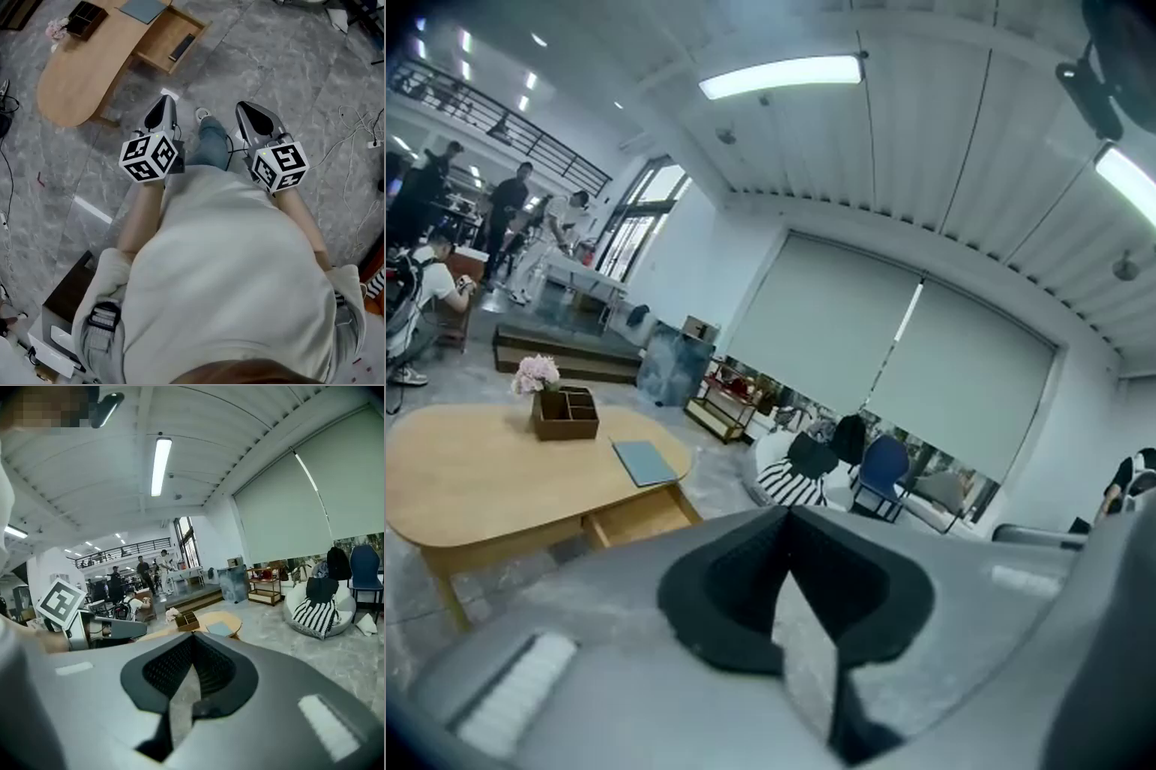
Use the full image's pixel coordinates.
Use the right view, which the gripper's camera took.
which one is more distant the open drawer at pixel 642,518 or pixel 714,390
pixel 714,390

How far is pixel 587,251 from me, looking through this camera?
~14.6 ft

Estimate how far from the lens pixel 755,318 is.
~8.9 ft

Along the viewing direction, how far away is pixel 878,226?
~6.5 ft

